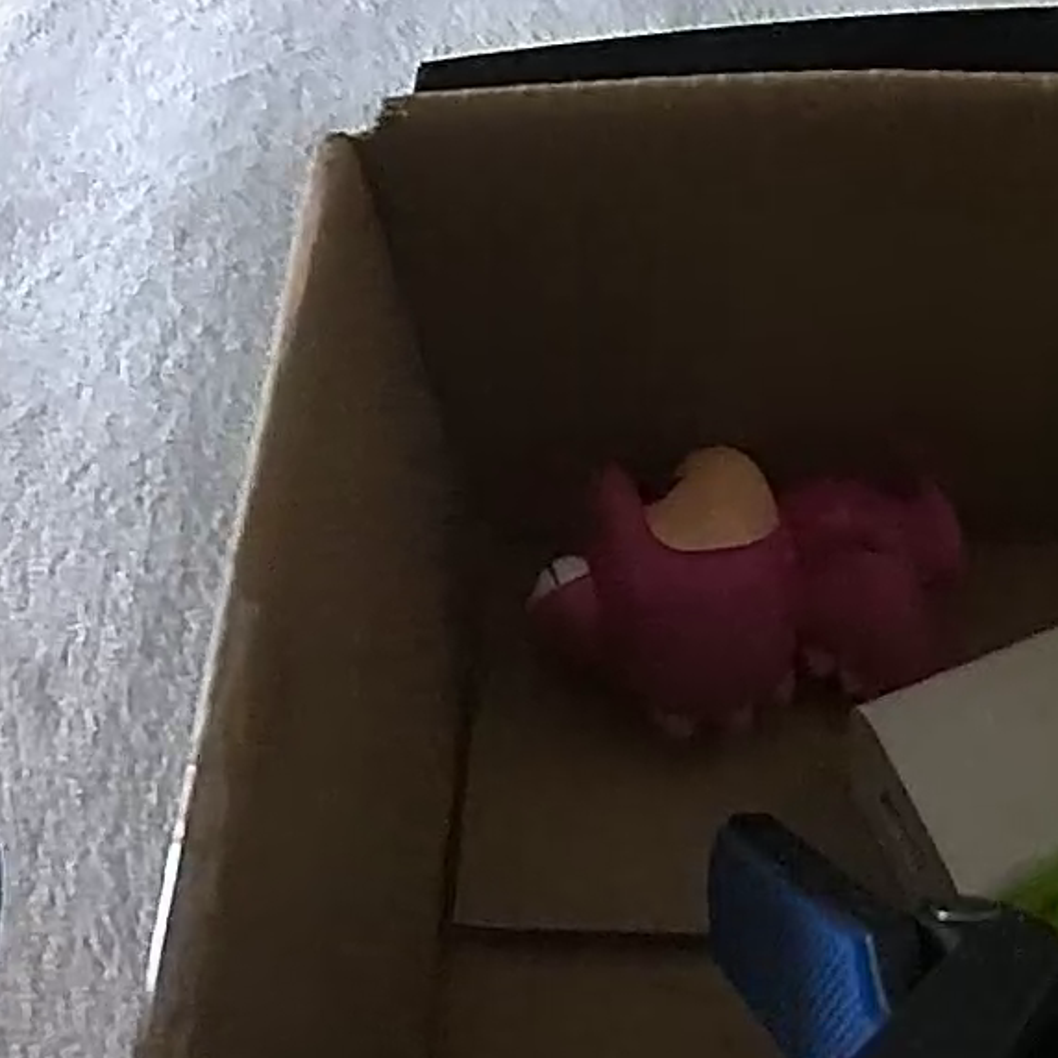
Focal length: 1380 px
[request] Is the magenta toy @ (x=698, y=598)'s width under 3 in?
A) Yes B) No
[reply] A
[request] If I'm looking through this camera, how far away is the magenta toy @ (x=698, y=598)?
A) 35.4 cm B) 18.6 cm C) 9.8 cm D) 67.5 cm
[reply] B
